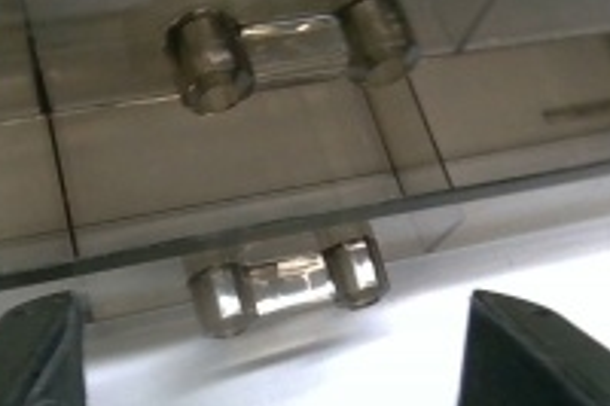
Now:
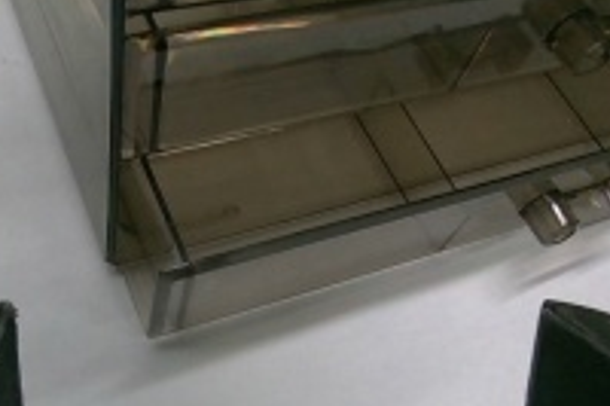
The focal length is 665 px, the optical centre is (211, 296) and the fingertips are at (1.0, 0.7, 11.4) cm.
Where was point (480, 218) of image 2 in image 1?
[150, 285]
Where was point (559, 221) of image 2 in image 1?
[224, 311]
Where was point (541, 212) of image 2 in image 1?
[208, 293]
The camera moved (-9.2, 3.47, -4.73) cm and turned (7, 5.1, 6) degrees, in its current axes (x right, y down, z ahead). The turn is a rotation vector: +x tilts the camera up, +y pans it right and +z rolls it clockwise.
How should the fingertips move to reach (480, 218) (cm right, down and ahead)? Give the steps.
In image 1: (150, 285)
Lens distortion: small
With the camera's turn undone = (150, 285) rotated by (-7, -5.1, -6) degrees = (93, 377)
Parallax in x = 93 − 480 = -387 px
Pixels from centre = 93 − 211 = -118 px
Depth = (focal length × move right − pixels from centre × move ahead) ÷ parallax = (665 × (-9.2) − (-118) × (-4.73)) ÷ (-387) = (-6118 − 558.14) ÷ (-387) = -6676.14 ÷ (-387) = 17.3 cm
Right of the camera = (x − centre x) × depth ÷ focal length = (480 − 211) × 17.3 ÷ 665 = 7.0 cm
Down from the camera = (y − centre y) × depth ÷ focal length = (218 − 296) × 17.3 ÷ 665 = -2.0 cm
From the fingertips = (right, down, depth) − fingertips = (7.0, -2.0, 17.3) − (1.0, 0.7, 11.4) = (6.0, -2.7, 5.9) cm
Would the fingertips close on that exact spot? no
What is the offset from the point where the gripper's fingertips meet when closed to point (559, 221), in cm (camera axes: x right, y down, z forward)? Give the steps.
In image 1: (224, 311)
Lens distortion: small
With the camera's turn undone = (224, 311) rotated by (-7, -5.1, -6) degrees = (170, 395)
Parallax in x = 170 − 559 = -389 px
Pixels from centre = 170 − 211 = -41 px
Depth = (focal length × move right − pixels from centre × move ahead) ÷ parallax = (665 × (-9.2) − (-41) × (-4.73)) ÷ (-389) = (-6118 − 193.93) ÷ (-389) = -6311.93 ÷ (-389) = 16.2 cm
Right of the camera = (x − centre x) × depth ÷ focal length = (559 − 211) × 16.2 ÷ 665 = 8.5 cm
Down from the camera = (y − centre y) × depth ÷ focal length = (221 − 296) × 16.2 ÷ 665 = -1.8 cm
From the fingertips = (right, down, depth) − fingertips = (8.5, -1.8, 16.2) − (1.0, 0.7, 11.4) = (7.5, -2.5, 4.8) cm
Would the fingertips close on that exact spot? no
